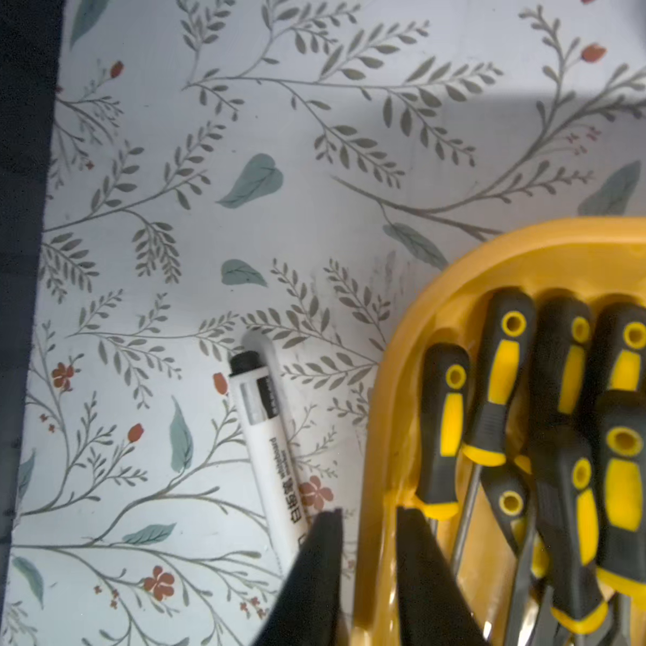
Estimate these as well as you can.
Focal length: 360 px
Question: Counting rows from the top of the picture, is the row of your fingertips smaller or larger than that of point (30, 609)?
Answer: smaller

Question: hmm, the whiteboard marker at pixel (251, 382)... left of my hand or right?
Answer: left

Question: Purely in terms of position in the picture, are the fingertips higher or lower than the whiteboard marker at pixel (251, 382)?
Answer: lower

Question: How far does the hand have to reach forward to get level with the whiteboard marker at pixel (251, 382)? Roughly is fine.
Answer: 6 centimetres

